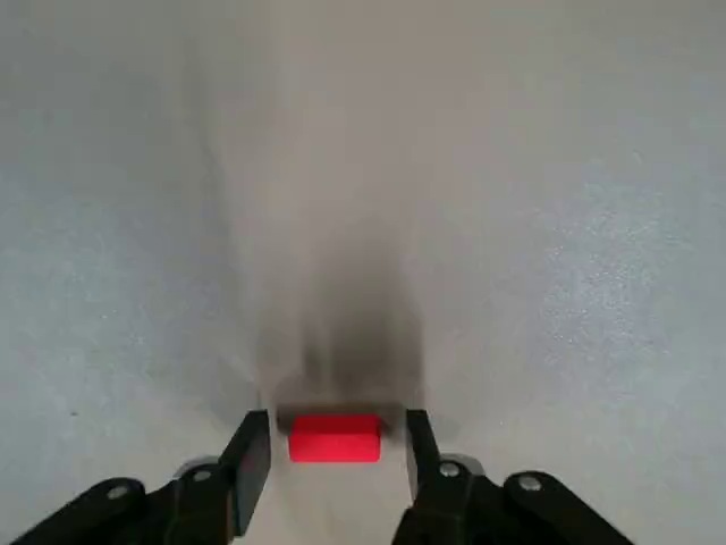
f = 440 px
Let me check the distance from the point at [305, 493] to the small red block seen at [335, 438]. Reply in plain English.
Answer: Approximately 3 centimetres.
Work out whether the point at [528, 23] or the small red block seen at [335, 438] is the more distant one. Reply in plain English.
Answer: The farther one is the small red block seen at [335, 438].
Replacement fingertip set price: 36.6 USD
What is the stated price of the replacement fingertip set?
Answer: The stated price of the replacement fingertip set is 36.6 USD.
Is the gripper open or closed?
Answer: The gripper is open, with a gap between its two fingers.
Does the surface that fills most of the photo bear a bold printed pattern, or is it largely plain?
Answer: The surface is largely plain, with only soft shadows and faint glossy patches.
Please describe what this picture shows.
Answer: The picture shows a small red block on a plain, pale greyish surface, positioned between the two black fingers of a gripper, with soft shadows extending beyond it.
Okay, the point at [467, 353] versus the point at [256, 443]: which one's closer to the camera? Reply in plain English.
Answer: Closer: the point at [256, 443]
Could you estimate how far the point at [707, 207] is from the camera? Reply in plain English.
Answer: That's 14 centimetres.
